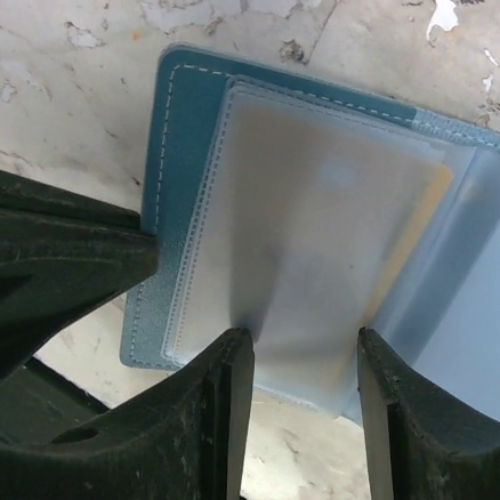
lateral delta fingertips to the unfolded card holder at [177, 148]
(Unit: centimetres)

2.8 cm left to line up with the unfolded card holder at [177, 148].

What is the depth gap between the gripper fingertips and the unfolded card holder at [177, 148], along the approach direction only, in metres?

It's 0.014 m.

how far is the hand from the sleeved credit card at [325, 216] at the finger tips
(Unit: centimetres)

My estimate: 4.0 cm.

